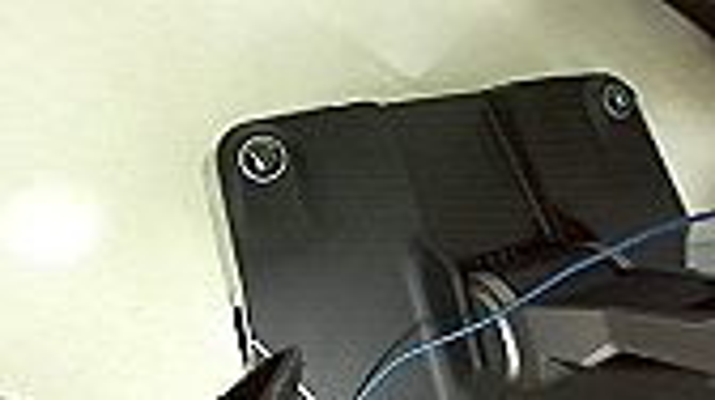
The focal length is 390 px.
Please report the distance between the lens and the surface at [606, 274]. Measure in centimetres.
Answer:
37.4 cm.
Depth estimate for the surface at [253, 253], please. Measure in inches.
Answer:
16.3 in.
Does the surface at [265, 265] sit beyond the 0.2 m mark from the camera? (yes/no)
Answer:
Yes.
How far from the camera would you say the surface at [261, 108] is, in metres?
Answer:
0.764 m.
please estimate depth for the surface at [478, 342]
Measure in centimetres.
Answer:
38.9 cm.
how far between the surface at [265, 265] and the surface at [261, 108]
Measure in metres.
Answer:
0.441 m.
